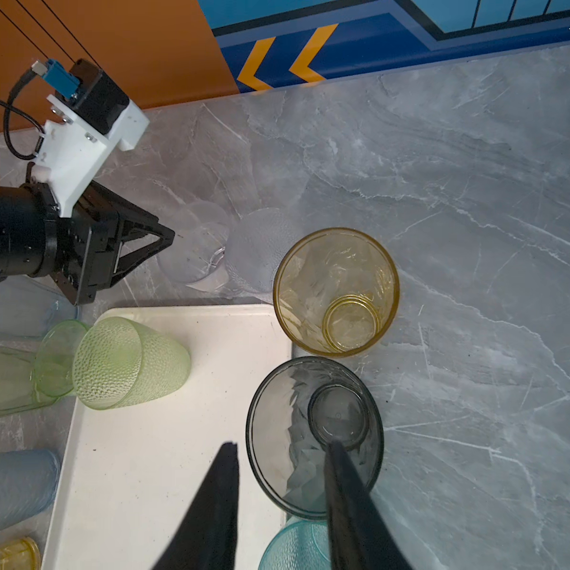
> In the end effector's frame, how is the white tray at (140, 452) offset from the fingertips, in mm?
In the tool frame, the offset from the fingertips to the white tray at (140, 452) is 161 millimetres left, 241 millimetres down and 178 millimetres forward.
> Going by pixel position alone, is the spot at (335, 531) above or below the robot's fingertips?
In the photo, the spot at (335, 531) is below the robot's fingertips.
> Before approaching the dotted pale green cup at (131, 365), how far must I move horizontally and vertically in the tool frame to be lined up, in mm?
To line the gripper up with the dotted pale green cup at (131, 365) in its own frame, it should move 134 millimetres left and 105 millimetres down.
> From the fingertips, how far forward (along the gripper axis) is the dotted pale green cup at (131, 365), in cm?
Looks like 15.8 centimetres.
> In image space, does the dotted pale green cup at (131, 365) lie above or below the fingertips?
In the 2D image, the dotted pale green cup at (131, 365) is above the fingertips.
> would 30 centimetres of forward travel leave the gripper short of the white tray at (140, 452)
no
